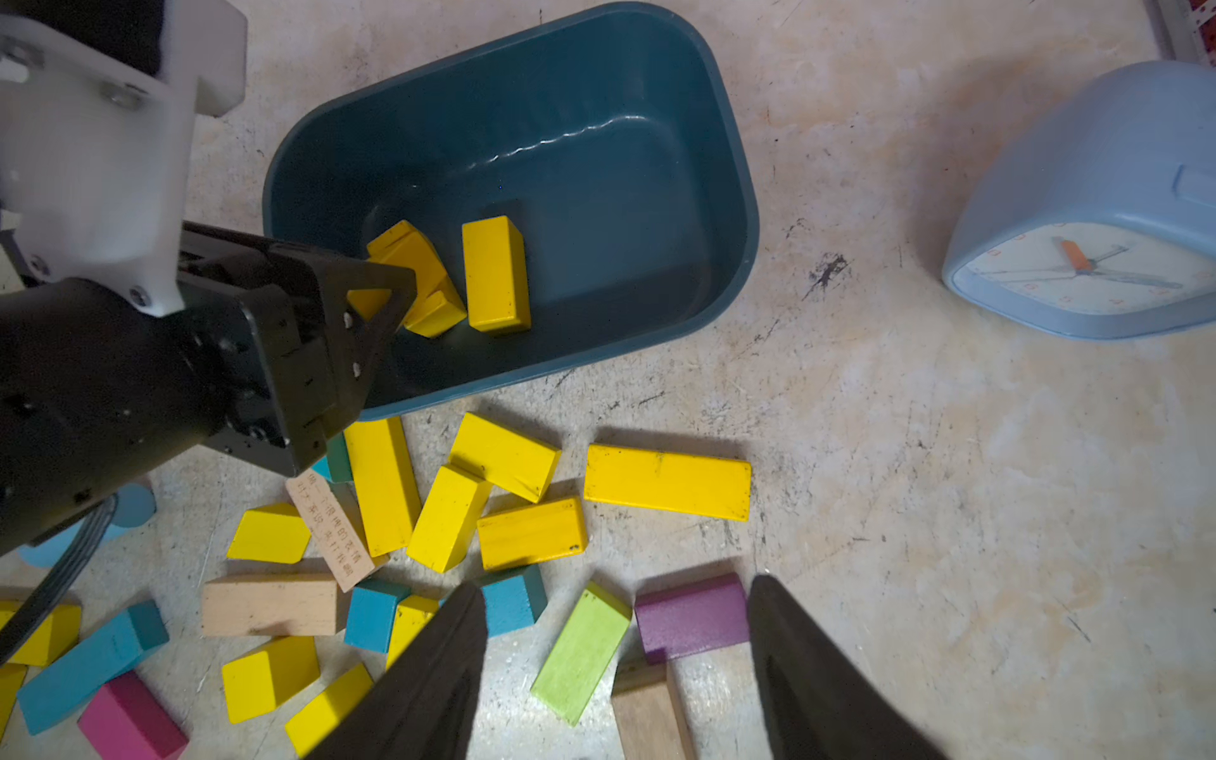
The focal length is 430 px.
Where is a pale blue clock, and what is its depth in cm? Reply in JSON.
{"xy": [1085, 217], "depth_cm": 16.2}
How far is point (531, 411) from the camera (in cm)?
26.6
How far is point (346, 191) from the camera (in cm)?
25.7
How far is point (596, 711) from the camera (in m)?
0.240
